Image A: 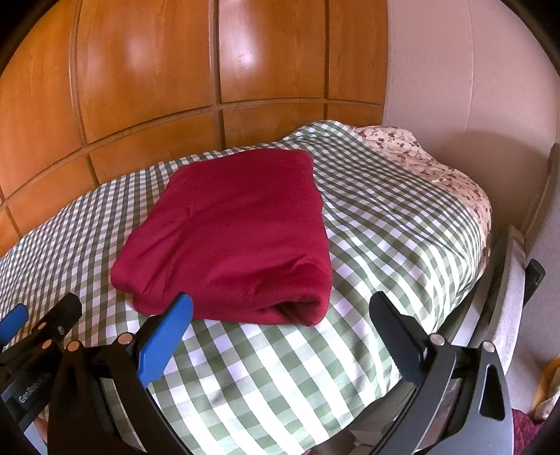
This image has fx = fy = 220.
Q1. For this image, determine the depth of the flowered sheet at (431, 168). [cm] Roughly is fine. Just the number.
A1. 52

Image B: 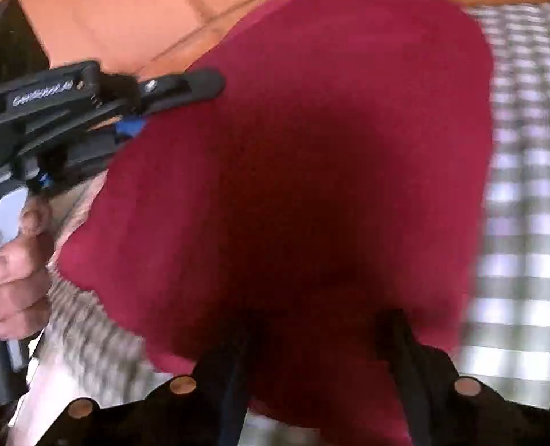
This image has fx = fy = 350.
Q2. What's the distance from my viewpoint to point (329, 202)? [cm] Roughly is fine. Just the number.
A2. 13

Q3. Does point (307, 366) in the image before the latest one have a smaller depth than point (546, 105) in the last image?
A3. yes

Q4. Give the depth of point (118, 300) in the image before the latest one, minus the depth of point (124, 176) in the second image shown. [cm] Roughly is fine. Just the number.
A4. 6

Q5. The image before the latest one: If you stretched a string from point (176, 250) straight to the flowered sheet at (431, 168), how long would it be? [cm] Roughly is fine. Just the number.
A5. 68

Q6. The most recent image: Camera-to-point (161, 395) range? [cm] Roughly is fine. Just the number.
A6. 8

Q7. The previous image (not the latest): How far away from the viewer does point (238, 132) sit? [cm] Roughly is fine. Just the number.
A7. 57

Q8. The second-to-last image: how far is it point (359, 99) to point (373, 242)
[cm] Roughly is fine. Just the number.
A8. 76

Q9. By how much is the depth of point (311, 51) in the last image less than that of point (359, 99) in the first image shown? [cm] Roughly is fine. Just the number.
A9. 56

